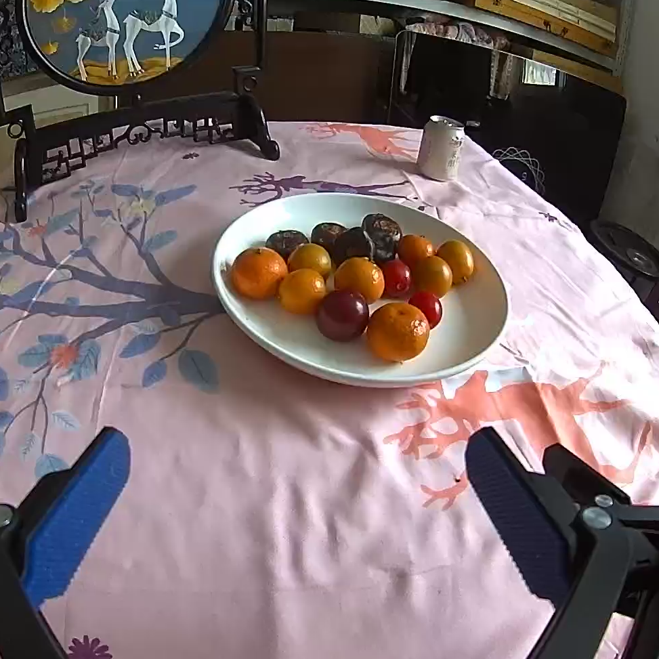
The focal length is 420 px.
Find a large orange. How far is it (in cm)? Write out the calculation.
Position in the image: (399, 331)
Edges: (366, 332), (429, 332)
Apparent size = 429 - 366 = 63 px
True size ~ 4.5 cm
Distance = focal length * true size / apparent size = 420 * 4.5 / 63 = 30.0 cm
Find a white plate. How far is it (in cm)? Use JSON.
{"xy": [474, 310], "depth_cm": 34.1}
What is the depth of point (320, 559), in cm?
19.7
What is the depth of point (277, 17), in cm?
109.4
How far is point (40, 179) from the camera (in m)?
0.492
